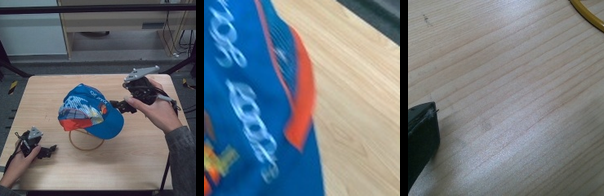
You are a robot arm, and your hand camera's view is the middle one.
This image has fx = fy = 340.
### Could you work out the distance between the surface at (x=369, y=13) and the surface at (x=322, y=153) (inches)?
51 inches

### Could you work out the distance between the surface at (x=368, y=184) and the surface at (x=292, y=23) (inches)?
11 inches

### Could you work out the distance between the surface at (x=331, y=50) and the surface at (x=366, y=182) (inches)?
9 inches

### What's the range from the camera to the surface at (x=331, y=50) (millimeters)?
518 millimeters

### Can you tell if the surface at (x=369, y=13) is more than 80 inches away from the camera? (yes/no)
no

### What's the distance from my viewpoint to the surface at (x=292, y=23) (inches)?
21 inches

